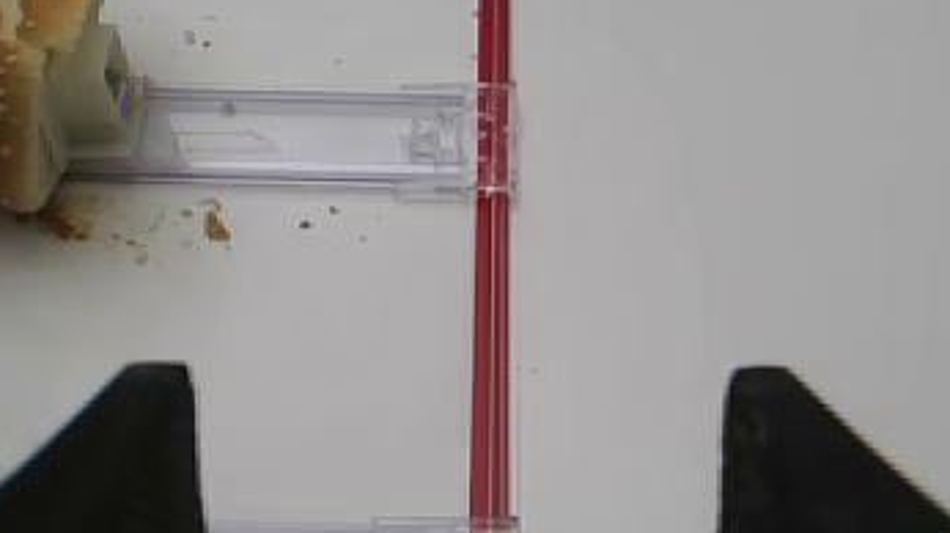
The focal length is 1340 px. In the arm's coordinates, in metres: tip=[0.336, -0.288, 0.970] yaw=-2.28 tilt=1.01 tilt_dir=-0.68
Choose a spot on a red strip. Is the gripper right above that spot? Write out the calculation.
Red strip: at (495, 168)
Going straight down, the gripper lands: below the picture
Offset right in the picture ≈ 0.003 m
Offset up in the picture ≈ 0.178 m
Picture right, in the arm's axes = (cos(yaw), sin(yaw)) = (cos(-2.28), sin(-2.28)) = (-0.651, -0.759)
Picture up, in the arm's axes = (-sin(yaw), cos(yaw)) = (0.759, -0.651)
Move = offset right × picture right + offset up × picture up = 0.003 × (-0.651, -0.759) + 0.178 × (0.759, -0.651) = (0.133, -0.118) m
Goal = tip + move = (0.336, -0.288) + (0.133, -0.118) = (0.469, -0.406) m
Distance to move = √(0.133² + (-0.118)²) = 0.178 m
Lined up (within 0.02 m)? 0.178 ≥ 0.02, so no
